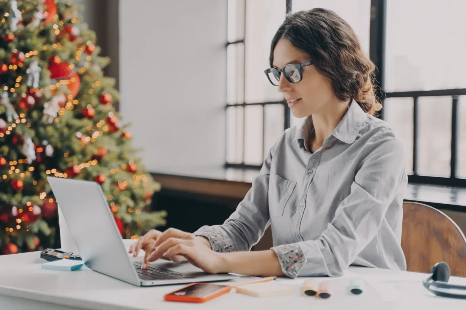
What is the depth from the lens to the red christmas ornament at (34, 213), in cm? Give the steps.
Edge pixels: (33, 204), (33, 221)
Physical span across the view: about 8.9 cm
Span in pixels = 221 - 204 = 17 px
Focal length: about 460 px
Distance = focal length * physical span / span in pixels = 460 * 8.9 / 17 = 240.8 cm
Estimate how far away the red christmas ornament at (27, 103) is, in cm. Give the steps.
Edge pixels: (18, 102), (35, 102)
Physical span across the view: about 8.7 cm
Span in pixels = 35 - 18 = 17 px
Distance = focal length * physical span / span in pixels = 460 * 8.7 / 17 = 235.4 cm
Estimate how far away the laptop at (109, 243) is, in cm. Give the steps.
Edge pixels: (49, 177), (203, 281)
Physical span across the view: about 37.6 cm
Span in pixels = sqrt((203 - 49)^2 + (281 - 177)^2) = 186 px
Distance = focal length * physical span / span in pixels = 460 * 37.6 / 186 = 93.0 cm
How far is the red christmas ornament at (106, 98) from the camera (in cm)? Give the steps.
Edge pixels: (99, 98), (112, 98)
Physical span across the view: about 8.3 cm
Span in pixels = 112 - 99 = 13 px
Distance = focal length * physical span / span in pixels = 460 * 8.3 / 13 = 293.7 cm
